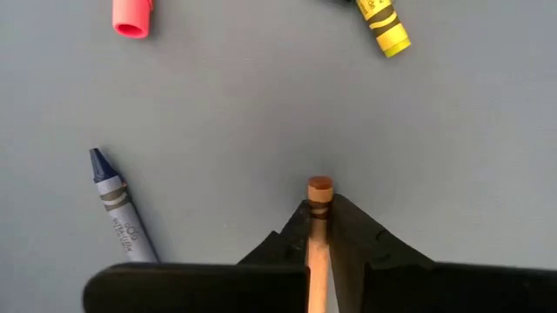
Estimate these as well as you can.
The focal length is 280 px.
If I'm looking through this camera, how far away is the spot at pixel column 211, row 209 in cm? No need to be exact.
10 cm
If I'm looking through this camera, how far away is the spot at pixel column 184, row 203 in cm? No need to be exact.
10 cm
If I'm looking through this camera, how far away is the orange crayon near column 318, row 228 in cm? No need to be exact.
9 cm
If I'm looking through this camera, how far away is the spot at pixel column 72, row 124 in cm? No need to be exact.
10 cm
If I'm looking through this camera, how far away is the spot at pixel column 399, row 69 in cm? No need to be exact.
9 cm
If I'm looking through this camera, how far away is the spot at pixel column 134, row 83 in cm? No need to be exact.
9 cm
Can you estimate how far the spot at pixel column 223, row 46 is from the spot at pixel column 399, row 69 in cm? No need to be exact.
6 cm
